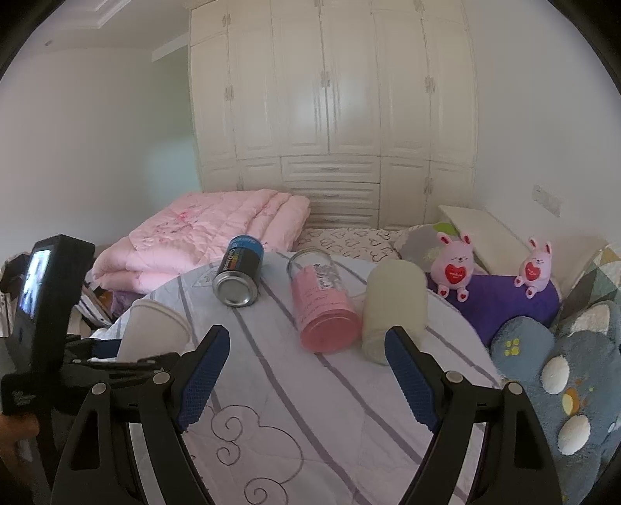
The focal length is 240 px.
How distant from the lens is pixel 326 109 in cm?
157.1

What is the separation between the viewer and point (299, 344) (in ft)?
0.854

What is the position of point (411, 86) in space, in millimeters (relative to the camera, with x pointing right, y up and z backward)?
(740, 1232, -1344)

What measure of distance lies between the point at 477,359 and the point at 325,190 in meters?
1.775

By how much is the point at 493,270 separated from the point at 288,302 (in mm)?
871

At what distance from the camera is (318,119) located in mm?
1618

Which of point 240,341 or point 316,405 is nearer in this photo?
point 316,405

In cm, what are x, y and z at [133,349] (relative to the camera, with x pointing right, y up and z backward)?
(-15.3, -8.1, -15.3)

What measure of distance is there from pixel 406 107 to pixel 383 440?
189.6cm

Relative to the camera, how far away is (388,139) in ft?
5.211

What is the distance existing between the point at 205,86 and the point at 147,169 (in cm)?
127.9

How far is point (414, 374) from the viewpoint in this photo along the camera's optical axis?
80 mm

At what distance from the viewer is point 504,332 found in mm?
461

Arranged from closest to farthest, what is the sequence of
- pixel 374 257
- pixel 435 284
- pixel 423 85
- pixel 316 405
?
pixel 316 405
pixel 435 284
pixel 374 257
pixel 423 85

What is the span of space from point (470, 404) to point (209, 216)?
123.3cm

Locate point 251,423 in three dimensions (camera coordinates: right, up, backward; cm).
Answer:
(-5.3, -15.4, -17.4)

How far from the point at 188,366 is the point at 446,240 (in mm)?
570

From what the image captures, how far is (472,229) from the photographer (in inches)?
42.72

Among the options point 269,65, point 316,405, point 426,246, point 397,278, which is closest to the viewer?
point 316,405

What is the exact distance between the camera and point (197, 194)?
1.570 metres

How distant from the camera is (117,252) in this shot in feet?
2.800

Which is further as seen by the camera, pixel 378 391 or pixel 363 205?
pixel 363 205

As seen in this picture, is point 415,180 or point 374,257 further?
point 415,180
